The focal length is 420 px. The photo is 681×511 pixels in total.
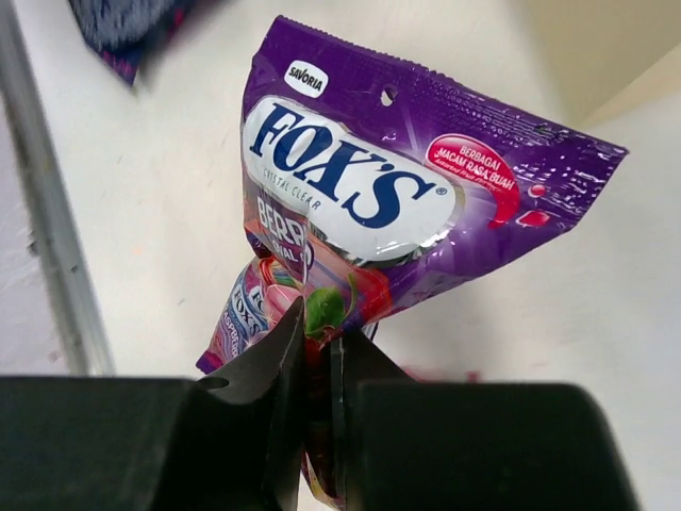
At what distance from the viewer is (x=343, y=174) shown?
107mm

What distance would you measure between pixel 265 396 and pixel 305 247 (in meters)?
0.052

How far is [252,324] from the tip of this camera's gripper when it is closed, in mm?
38

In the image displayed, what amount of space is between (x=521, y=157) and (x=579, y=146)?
0.012 meters

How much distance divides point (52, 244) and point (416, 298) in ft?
1.272

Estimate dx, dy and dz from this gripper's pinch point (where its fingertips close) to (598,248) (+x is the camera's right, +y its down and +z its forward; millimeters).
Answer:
(163, -25, 102)

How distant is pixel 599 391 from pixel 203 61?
36.3 cm

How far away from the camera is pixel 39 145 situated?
0.374m

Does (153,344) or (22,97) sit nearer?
(153,344)

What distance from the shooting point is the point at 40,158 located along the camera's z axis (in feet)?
1.227

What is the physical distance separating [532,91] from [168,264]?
29.0cm

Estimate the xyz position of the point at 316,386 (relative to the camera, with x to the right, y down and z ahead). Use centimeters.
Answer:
(-0.6, 3.2, 10.7)

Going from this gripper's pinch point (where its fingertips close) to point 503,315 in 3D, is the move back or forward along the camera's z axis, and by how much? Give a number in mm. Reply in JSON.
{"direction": "forward", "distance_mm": 115}

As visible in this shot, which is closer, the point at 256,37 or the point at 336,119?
the point at 336,119

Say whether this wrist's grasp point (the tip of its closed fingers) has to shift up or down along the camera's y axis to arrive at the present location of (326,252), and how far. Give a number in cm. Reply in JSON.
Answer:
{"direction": "up", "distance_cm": 1.9}

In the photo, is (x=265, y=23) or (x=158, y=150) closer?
(x=265, y=23)

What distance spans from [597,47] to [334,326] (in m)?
0.251

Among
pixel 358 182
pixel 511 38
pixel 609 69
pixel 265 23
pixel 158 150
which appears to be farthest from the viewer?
pixel 158 150

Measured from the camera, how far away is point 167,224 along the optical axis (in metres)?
0.332

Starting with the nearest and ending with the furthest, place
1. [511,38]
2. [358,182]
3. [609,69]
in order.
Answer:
[358,182] < [609,69] < [511,38]

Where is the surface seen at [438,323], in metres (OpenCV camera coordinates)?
(0.065, 0.040, 0.275)

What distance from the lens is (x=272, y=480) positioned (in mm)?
76

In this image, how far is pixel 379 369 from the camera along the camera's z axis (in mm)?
84

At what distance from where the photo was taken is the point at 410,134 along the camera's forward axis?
4.33 inches

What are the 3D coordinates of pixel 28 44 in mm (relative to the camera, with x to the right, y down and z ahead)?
(-284, -197, 375)

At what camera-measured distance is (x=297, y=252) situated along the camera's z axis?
124 mm

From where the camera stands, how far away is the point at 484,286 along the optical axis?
26.8 centimetres
